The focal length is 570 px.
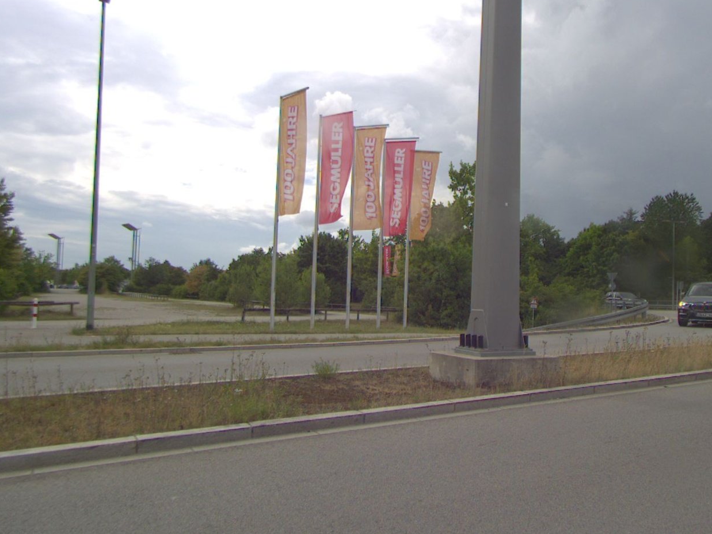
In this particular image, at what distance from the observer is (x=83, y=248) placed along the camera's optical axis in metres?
14.5

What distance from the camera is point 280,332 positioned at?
595 inches

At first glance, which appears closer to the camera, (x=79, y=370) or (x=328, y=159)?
(x=79, y=370)

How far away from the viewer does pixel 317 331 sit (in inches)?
613

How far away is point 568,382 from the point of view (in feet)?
22.7

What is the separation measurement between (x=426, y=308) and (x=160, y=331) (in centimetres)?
1785

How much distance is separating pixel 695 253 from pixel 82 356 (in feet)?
273

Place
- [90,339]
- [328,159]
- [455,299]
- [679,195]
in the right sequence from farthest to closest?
[679,195] > [455,299] > [328,159] > [90,339]

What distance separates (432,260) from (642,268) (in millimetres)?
46806

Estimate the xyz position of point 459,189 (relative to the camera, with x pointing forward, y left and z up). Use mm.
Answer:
(32718, -6019, 4308)

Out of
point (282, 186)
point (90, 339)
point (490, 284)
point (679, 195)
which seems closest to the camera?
point (490, 284)

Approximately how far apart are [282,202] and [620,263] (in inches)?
2342

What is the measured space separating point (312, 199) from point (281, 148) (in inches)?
100

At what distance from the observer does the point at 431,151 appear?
25.8 meters

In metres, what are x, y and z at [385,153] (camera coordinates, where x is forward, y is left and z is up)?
(24.69, -1.32, 4.75)

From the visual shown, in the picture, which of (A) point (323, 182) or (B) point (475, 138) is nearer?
(B) point (475, 138)

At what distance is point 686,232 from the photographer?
76.1 meters

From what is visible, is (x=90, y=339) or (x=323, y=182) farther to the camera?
(x=323, y=182)

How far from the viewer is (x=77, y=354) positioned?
9.84 metres

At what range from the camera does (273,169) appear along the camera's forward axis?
19981 mm

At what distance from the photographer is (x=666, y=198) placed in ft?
250

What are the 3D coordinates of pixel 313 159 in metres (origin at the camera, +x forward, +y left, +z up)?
(21.64, 1.60, 3.91)

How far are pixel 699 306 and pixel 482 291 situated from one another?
1586 cm
